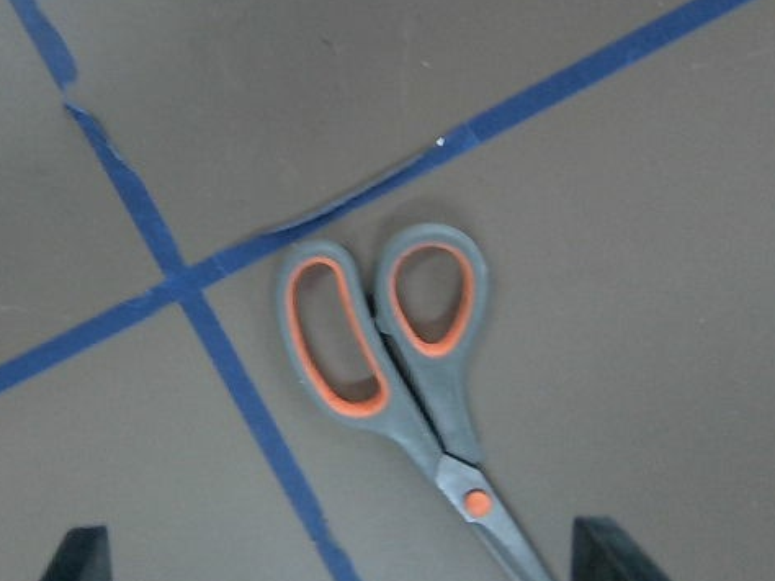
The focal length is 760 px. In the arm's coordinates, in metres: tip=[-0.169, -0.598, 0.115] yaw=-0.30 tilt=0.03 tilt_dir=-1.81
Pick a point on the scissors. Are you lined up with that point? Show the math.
Scissors: at (416, 405)
Spot straight below the gripper: (313, 378)
Offset right in the image ≈ 0.038 m
Offset up in the image ≈ -0.011 m
Image right, in the arm's axes = (cos(yaw), sin(yaw)) = (cos(-0.30), sin(-0.30)) = (0.955, -0.296)
Image up, in the arm's axes = (-sin(yaw), cos(yaw)) = (0.296, 0.955)
Move = offset right × image right + offset up × image up = 0.038 × (0.955, -0.296) + (-0.011) × (0.296, 0.955) = (0.033, -0.022) m
Target = tip + move = (-0.169, -0.598) + (0.033, -0.022) = (-0.136, -0.620) m
Length of the move = √(0.033² + (-0.022)²) = 0.040 m
Lined up (within 0.02 m)? 0.040 ≥ 0.02, so no
